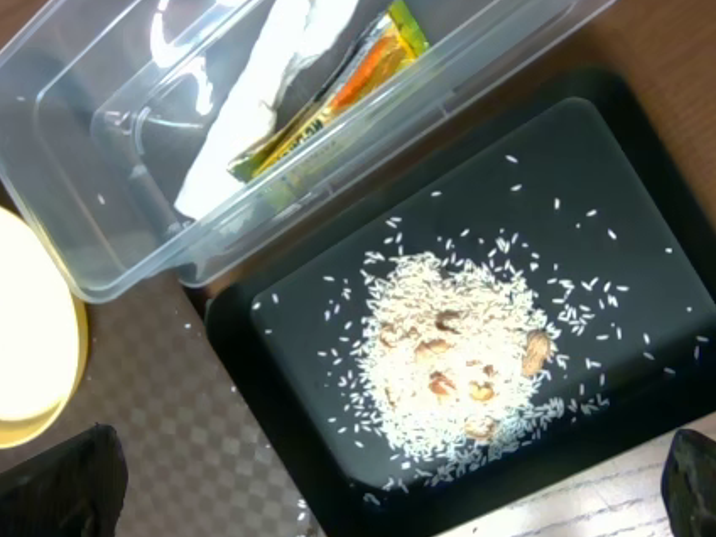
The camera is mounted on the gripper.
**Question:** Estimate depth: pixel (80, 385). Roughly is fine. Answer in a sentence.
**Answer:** Pixel (80, 385) is at a depth of 16 in.

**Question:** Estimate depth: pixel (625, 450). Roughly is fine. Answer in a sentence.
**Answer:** Pixel (625, 450) is at a depth of 11 in.

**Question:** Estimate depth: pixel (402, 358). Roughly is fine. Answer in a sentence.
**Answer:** Pixel (402, 358) is at a depth of 13 in.

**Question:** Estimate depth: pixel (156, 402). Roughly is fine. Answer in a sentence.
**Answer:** Pixel (156, 402) is at a depth of 16 in.

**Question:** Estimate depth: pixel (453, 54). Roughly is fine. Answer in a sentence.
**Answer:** Pixel (453, 54) is at a depth of 9 in.

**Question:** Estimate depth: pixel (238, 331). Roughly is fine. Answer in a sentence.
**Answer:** Pixel (238, 331) is at a depth of 14 in.

